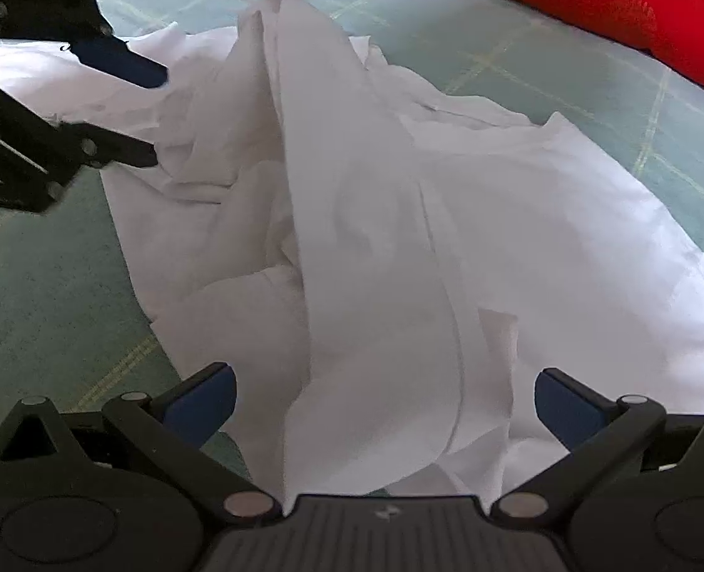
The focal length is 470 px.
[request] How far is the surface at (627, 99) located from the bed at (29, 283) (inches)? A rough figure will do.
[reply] 20 in
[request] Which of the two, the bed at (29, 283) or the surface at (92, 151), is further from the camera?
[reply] the bed at (29, 283)
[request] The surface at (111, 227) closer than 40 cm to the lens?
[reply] yes
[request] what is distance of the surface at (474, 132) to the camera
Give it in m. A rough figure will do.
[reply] 0.31 m
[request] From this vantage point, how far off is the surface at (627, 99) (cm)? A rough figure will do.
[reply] 36 cm
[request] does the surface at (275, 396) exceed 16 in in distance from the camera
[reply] no
